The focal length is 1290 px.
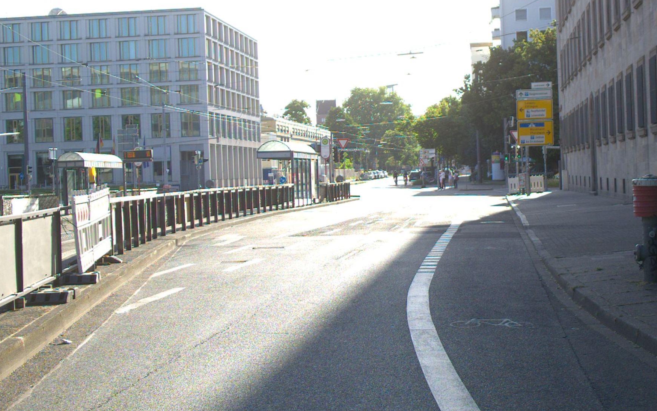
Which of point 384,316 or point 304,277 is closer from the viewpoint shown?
point 384,316

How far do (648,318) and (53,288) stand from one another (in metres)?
6.32

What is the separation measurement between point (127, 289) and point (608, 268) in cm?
644

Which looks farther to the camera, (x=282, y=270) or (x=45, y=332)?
(x=282, y=270)

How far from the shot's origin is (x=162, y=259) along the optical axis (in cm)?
2230

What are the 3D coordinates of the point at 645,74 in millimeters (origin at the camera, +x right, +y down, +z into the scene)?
(10556, -4323, 42833)

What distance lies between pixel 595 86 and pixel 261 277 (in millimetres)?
50145

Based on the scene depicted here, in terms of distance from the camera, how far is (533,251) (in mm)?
23063

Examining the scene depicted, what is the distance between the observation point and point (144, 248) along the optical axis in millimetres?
23864

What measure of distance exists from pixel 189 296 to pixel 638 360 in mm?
6719

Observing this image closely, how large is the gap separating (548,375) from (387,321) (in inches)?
143

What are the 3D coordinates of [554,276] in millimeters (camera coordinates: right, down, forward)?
(3195, 997, 18206)

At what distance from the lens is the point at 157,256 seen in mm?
21855

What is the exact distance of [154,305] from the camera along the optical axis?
14.8m

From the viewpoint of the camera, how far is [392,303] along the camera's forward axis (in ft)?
48.1

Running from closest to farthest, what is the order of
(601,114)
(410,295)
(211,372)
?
1. (211,372)
2. (410,295)
3. (601,114)

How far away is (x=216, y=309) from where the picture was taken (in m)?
14.2

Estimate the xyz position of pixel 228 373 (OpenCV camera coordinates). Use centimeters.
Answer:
(-78, 130, 1000)

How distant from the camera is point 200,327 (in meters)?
12.7

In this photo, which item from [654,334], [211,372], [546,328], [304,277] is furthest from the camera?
[304,277]

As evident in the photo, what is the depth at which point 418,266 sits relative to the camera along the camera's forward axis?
65.1ft

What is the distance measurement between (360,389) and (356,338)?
2.80 metres

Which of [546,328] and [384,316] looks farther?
[384,316]
